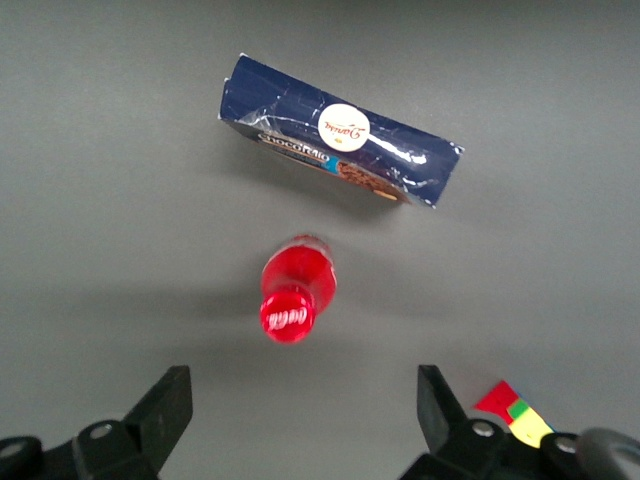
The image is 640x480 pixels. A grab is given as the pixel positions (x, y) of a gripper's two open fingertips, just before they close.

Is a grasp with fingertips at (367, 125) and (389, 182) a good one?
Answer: No

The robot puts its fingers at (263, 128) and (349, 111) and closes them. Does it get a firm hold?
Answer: No

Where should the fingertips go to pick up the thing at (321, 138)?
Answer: [[324, 172], [354, 97]]

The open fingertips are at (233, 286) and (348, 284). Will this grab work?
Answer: Yes

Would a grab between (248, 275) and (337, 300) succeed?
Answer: Yes

